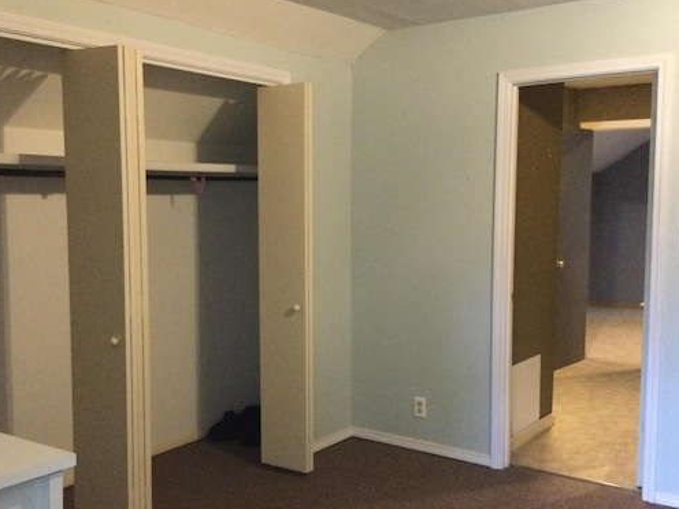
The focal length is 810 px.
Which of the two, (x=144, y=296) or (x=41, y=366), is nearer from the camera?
(x=144, y=296)

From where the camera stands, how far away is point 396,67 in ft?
14.1

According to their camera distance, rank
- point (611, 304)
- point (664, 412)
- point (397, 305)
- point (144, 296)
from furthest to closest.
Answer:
1. point (611, 304)
2. point (397, 305)
3. point (664, 412)
4. point (144, 296)

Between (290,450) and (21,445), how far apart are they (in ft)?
7.58

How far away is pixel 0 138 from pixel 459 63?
2.20 metres

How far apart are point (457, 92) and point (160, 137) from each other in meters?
1.54

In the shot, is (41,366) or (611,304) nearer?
(41,366)

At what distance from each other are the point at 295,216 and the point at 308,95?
0.56m

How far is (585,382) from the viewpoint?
6086mm

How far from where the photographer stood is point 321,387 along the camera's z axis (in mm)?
4346

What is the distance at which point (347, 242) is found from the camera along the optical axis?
4481 mm

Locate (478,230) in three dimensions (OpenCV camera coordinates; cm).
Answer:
(69, -12, 406)

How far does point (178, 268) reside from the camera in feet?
14.3

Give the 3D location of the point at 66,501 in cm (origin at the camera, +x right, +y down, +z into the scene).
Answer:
(-123, 111, 357)

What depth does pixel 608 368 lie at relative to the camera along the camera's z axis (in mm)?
6584

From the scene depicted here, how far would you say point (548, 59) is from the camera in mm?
3807

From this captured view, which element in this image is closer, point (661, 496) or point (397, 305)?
point (661, 496)

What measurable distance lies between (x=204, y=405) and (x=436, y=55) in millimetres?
2301

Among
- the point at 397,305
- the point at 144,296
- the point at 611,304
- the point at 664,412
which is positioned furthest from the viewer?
the point at 611,304

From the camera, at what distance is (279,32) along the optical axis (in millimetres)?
3894

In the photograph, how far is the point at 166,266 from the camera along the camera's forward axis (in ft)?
14.1

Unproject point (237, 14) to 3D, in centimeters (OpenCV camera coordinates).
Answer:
(-45, -107, 361)

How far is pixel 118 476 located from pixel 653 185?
2.52 meters
